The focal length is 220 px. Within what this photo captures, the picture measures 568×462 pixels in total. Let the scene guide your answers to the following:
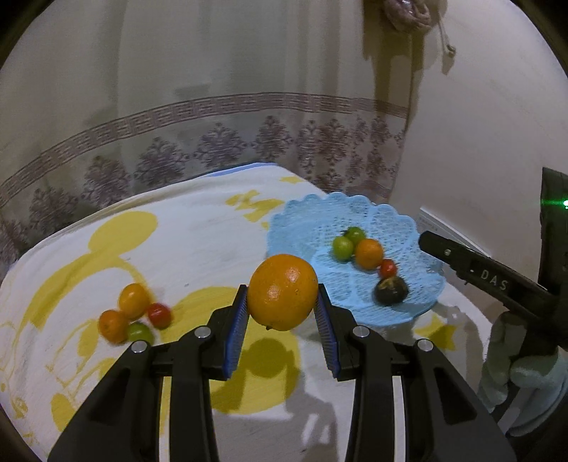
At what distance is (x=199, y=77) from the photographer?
0.375 metres

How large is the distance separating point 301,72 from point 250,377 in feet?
2.015

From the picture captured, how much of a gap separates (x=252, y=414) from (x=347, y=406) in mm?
84

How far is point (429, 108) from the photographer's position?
0.641 metres

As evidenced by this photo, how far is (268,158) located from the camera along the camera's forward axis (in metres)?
0.617

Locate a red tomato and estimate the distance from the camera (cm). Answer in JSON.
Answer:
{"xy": [158, 314], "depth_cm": 19.5}

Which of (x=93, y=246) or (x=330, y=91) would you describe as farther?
(x=330, y=91)

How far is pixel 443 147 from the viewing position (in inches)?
26.15

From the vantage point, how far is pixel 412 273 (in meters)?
0.239

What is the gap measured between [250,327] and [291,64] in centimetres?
59.7

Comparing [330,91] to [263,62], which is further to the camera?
[330,91]

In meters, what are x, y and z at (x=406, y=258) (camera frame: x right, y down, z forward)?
(0.170, 0.033, 0.262)

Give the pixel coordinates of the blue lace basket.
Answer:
(301, 227)

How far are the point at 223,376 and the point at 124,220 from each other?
1.333 feet

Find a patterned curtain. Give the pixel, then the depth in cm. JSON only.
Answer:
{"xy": [220, 142], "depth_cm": 50.7}

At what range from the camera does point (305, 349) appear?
0.192 m

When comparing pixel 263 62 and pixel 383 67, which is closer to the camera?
pixel 263 62

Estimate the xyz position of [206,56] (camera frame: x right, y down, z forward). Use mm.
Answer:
(-170, -400, 350)

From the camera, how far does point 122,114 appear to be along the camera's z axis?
1.049ft

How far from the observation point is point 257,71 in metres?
0.435
